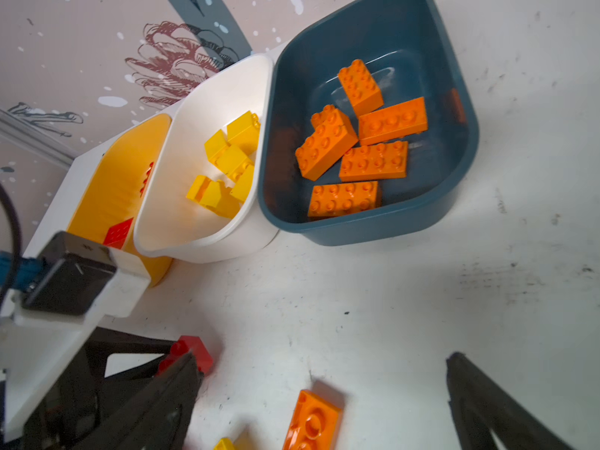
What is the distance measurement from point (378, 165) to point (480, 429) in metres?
0.19

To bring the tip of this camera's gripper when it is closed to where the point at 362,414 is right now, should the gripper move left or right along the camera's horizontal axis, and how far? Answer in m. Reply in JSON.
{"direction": "right", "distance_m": 0.035}

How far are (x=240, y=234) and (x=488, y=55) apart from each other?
0.29 metres

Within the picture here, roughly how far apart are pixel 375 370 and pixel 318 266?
9.2 centimetres

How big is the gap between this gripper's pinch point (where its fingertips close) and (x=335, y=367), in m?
0.11

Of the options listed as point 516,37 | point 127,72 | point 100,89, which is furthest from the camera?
point 100,89

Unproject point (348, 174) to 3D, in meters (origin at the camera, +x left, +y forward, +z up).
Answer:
(-0.049, 0.246, 0.047)

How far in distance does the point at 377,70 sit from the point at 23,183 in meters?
0.88

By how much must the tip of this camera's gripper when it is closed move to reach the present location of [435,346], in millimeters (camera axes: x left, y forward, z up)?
(-84, 71, -28)

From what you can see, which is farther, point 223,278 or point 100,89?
point 100,89

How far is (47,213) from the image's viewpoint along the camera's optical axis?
0.65 m

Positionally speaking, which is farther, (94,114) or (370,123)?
(94,114)

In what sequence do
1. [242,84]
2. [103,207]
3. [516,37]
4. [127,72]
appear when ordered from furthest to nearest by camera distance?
[127,72] → [103,207] → [242,84] → [516,37]

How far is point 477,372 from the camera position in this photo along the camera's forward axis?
0.08 meters

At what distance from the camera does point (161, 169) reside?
32.7cm

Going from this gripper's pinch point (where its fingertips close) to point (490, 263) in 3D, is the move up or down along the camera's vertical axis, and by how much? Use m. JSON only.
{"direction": "up", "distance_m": 0.024}

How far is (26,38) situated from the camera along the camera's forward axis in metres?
0.52

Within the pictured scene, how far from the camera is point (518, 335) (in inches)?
5.75

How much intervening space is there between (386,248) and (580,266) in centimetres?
12.2

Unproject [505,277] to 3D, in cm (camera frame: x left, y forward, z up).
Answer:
(-14.0, 16.0, -3.3)

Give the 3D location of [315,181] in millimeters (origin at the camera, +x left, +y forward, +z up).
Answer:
(-18, 276, 44)

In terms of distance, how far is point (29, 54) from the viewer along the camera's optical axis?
54.9cm

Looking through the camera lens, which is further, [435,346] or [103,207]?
[103,207]

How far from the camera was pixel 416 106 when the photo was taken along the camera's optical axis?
23.3 centimetres

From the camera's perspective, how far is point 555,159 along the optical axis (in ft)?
0.56

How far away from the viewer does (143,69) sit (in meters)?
0.55
